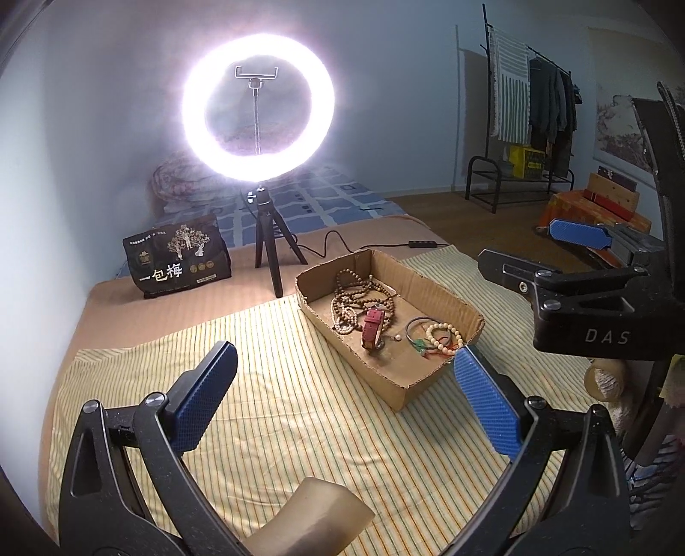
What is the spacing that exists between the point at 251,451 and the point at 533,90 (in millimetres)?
2686

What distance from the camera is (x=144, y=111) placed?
2.764ft

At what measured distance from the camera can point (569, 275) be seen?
8.6cm

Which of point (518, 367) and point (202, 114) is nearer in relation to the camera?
point (518, 367)

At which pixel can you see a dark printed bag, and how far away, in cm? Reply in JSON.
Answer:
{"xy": [178, 261], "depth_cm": 49.6}

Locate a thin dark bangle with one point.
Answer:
[418,327]

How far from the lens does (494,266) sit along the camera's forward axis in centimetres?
12.8

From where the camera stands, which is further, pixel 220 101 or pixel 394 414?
pixel 220 101

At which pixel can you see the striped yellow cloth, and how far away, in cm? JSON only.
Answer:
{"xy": [278, 406], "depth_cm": 29.8}

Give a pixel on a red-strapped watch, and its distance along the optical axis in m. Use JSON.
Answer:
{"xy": [373, 327], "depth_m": 0.341}

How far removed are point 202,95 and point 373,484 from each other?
1.975ft

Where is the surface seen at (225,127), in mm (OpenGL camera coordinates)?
(-203, 246, -375)

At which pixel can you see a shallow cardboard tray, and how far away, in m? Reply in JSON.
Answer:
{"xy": [406, 360], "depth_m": 0.345}

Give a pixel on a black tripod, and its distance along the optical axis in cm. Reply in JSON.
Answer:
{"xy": [268, 252], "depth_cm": 49.2}

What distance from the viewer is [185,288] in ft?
1.702

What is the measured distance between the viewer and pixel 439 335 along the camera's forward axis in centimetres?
37.9

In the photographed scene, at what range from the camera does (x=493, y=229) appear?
150.9cm

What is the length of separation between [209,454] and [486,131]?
273.0cm

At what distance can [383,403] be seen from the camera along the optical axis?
0.299 m

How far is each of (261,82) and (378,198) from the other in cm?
72.7

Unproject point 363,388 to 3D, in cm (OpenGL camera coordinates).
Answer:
(2.7, -15.5, -31.9)

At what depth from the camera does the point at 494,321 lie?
400 millimetres

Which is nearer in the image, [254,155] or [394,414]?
[394,414]
